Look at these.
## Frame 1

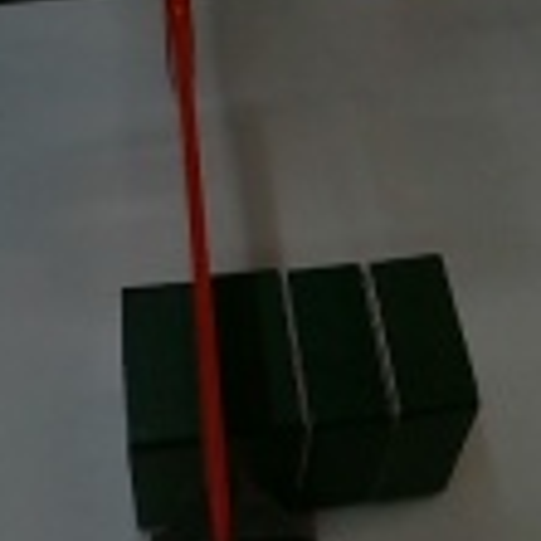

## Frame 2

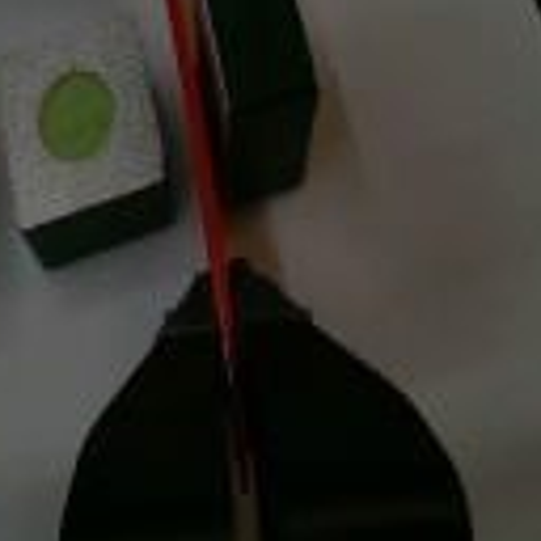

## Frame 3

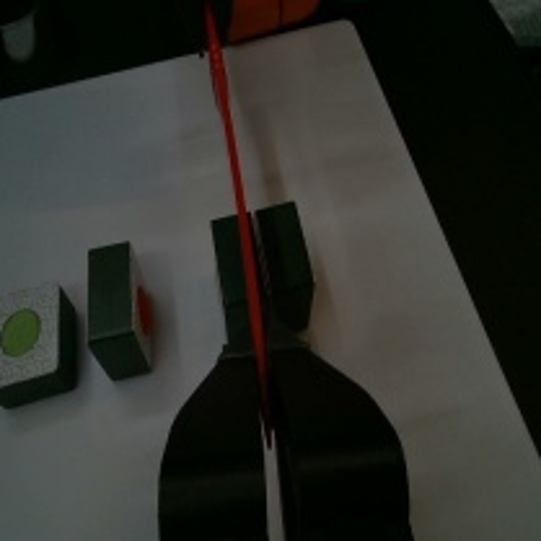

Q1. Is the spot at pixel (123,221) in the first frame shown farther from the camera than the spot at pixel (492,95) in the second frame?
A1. Yep

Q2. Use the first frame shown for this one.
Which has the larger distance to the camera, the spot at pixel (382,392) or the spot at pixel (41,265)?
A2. The spot at pixel (41,265)

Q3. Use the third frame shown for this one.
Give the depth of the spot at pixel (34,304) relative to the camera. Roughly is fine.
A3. About 192 mm

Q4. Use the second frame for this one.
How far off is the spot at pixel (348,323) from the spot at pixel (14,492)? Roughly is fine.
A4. About 76 mm

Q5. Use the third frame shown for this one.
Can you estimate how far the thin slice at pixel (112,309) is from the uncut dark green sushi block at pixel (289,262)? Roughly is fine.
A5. About 81 mm

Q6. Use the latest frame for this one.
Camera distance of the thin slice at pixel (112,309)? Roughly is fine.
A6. About 177 mm

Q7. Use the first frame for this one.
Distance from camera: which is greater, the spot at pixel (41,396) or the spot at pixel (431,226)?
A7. The spot at pixel (431,226)

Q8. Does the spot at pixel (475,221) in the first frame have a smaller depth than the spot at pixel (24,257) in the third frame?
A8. Nope

